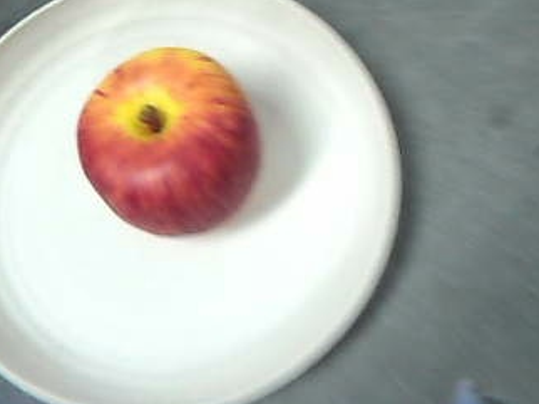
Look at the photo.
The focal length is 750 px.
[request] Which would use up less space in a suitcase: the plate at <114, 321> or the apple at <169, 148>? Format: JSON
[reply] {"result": "the apple"}
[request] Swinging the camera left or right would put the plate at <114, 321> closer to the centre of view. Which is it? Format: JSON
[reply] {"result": "left"}
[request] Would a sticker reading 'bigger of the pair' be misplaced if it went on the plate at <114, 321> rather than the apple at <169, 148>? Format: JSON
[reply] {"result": "no"}
